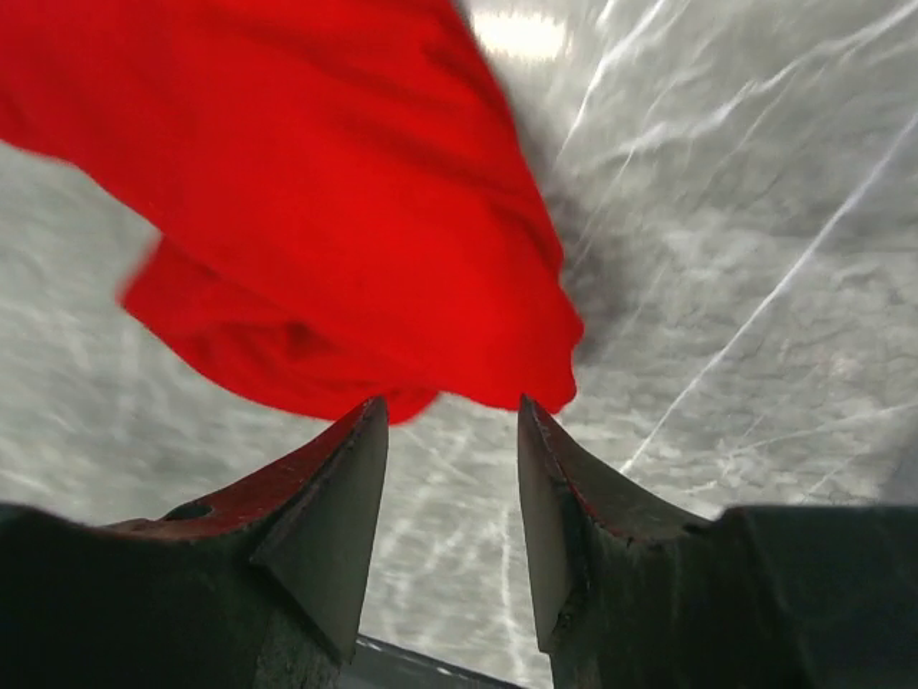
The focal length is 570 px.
How far to the left or right of where the gripper is pointing is the red cloth located at <323, 164>? In centimeters, please. Roughly is fine. Return JSON. Positive means right. -> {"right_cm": -5}
Along the approach axis only, how far from the fingertips to the red cloth located at <323, 164>? In centimeters, please. Roughly is fine. Return JSON. -> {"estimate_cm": 11}
